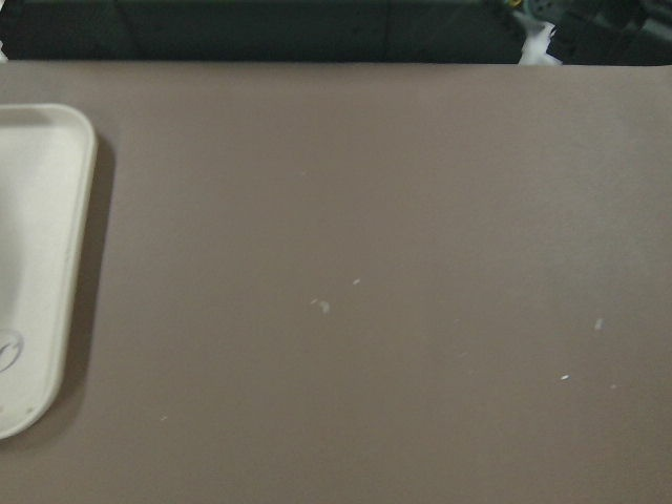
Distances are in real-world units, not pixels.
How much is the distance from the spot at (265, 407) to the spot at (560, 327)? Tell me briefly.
About 181 millimetres apart.

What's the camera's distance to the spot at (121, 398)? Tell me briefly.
The spot at (121, 398) sits about 279 millimetres away.

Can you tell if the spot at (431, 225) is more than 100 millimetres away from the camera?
Yes.

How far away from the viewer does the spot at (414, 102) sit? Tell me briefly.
I'd say 371 millimetres.

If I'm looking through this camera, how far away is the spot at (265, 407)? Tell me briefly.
276 millimetres, roughly.

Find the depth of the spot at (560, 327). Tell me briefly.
I'd say 294 millimetres.

